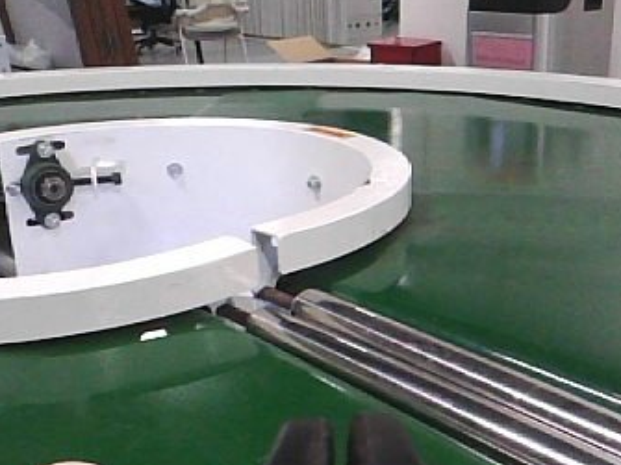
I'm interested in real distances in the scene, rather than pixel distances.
Let me check the distance from pixel (607, 134) to pixel (151, 397). Tell me briefly.
Answer:
About 837mm.
Let me check the distance from pixel (115, 315) to pixel (568, 236). Tell me briefly.
Answer:
About 403mm.
Let me check the distance from pixel (117, 154) to pixel (110, 395). Tell me briefly.
Answer:
About 648mm.
